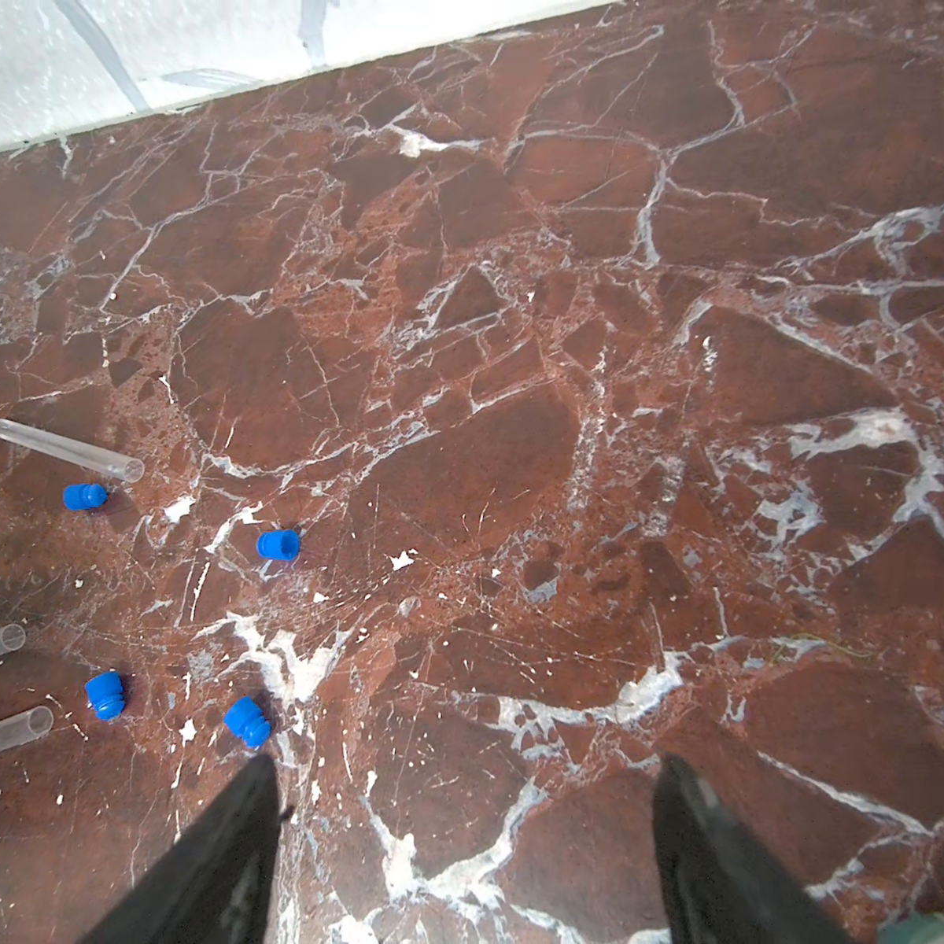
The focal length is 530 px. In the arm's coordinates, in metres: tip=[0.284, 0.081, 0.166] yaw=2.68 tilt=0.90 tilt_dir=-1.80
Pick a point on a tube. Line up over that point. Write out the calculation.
Tube: pixel (51, 444)
Spot straight below the gripper: (562, 743)
Offset right in the picture ≈ -0.349 m
Offset up in the picture ≈ 0.175 m
Picture right, in the arm's axes = (cos(yaw), sin(yaw)) = (cos(2.68), sin(2.68)) = (-0.895, 0.445)
Picture up, in the arm's axes = (-sin(yaw), cos(yaw)) = (-0.445, -0.895)
Move = offset right × picture right + offset up × picture up = -0.349 × (-0.895, 0.445) + 0.175 × (-0.445, -0.895) = (0.234, -0.312) m
Target = tip + move = (0.284, 0.081) + (0.234, -0.312) = (0.518, -0.231) m
Length of the move = √(0.234² + (-0.312)²) = 0.390 m
Lined up before the move (within 0.02 m)? 0.390 ≥ 0.02, so no
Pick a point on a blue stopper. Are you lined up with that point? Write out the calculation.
Blue stopper: pixel (245, 722)
Spot straight below the gripper: (562, 743)
Offset right in the picture ≈ -0.155 m
Offset up in the picture ≈ 0.006 m
Picture right, in the arm's axes = (cos(yaw), sin(yaw)) = (cos(2.68), sin(2.68)) = (-0.895, 0.445)
Picture up, in the arm's axes = (-sin(yaw), cos(yaw)) = (-0.445, -0.895)
Move = offset right × picture right + offset up × picture up = -0.155 × (-0.895, 0.445) + 0.006 × (-0.445, -0.895) = (0.136, -0.074) m
Target = tip + move = (0.284, 0.081) + (0.136, -0.074) = (0.420, 0.007) m
Length of the move = √(0.136² + (-0.074)²) = 0.155 m
Lined up (within 0.02 m)? 0.155 ≥ 0.02, so no
